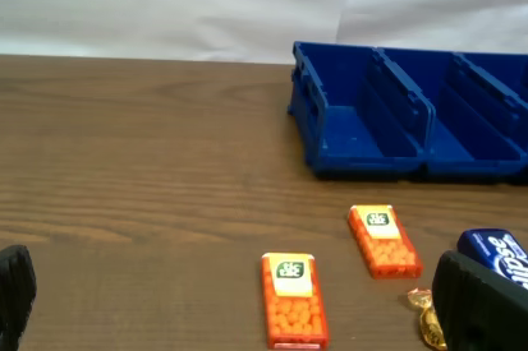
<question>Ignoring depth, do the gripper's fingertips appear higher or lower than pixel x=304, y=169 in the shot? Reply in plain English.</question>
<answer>In the shot, the gripper's fingertips appear lower than pixel x=304, y=169.</answer>
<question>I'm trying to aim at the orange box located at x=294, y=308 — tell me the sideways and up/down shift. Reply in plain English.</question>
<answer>3.7 centimetres right and 15.0 centimetres down to line up with the orange box located at x=294, y=308.</answer>
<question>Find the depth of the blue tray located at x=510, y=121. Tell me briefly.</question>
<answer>Roughly 39.4 centimetres.</answer>
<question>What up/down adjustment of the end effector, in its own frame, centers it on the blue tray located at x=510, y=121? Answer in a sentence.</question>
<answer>In the gripper's own frame, the vertical correction needed to align with the blue tray located at x=510, y=121 is 10.2 centimetres down.</answer>
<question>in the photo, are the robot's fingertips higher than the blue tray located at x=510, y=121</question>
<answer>No.</answer>
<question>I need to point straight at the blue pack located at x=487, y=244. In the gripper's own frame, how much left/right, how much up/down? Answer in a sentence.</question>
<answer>To line the gripper up with the blue pack located at x=487, y=244 in its own frame, it should move 18.5 centimetres right and 14.5 centimetres down.</answer>
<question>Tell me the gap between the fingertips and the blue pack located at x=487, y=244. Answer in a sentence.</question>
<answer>I'd put it at 29.3 centimetres.</answer>
